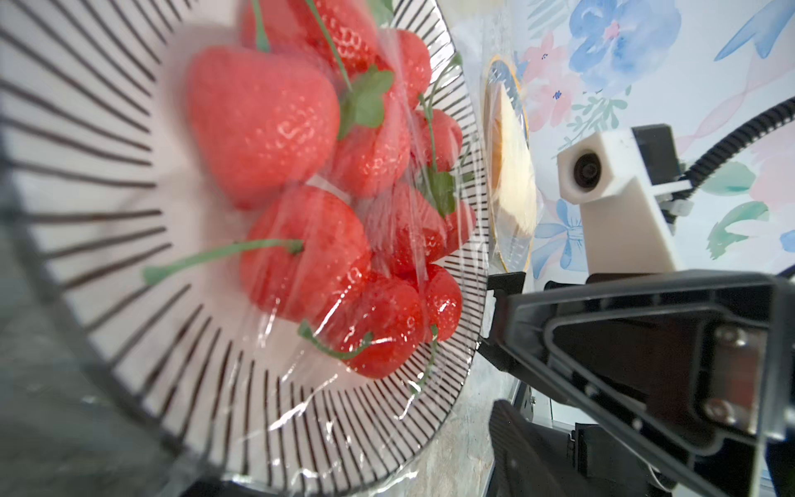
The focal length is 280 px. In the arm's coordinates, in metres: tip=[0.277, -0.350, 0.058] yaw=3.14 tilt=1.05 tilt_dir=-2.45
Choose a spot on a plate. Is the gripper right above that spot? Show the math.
Plate: at (114, 204)
Spot straight below the gripper: (348, 396)
Error right in the image ≈ -0.070 m
Error up in the image ≈ 0.056 m
Image right, in the arm's axes = (cos(yaw), sin(yaw)) = (cos(3.14), sin(3.14)) = (-1.000, 0.002)
Image up, in the arm's axes = (-sin(yaw), cos(yaw)) = (-0.002, -1.000)
Move = error right × image right + error up × image up = -0.070 × (-1.000, 0.002) + 0.056 × (-0.002, -1.000) = (0.070, -0.056) m
Goal = tip + move = (0.277, -0.350) + (0.070, -0.056) = (0.347, -0.406) m
Length of the move = √(0.070² + (-0.056)²) = 0.090 m
Lined up (within 0.02 m)? 0.090 ≥ 0.02, so no
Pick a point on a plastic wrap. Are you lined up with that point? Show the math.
Plastic wrap: at (246, 206)
Spot straight below the gripper: (348, 396)
Error right in the image ≈ -0.046 m
Error up in the image ≈ 0.059 m
Image right, in the arm's axes = (cos(yaw), sin(yaw)) = (cos(3.14), sin(3.14)) = (-1.000, 0.002)
Image up, in the arm's axes = (-sin(yaw), cos(yaw)) = (-0.002, -1.000)
Move = error right × image right + error up × image up = -0.046 × (-1.000, 0.002) + 0.059 × (-0.002, -1.000) = (0.046, -0.059) m
Goal = tip + move = (0.277, -0.350) + (0.046, -0.059) = (0.323, -0.409) m
Length of the move = √(0.046² + (-0.059)²) = 0.075 m
Lined up (within 0.02 m)? 0.075 ≥ 0.02, so no
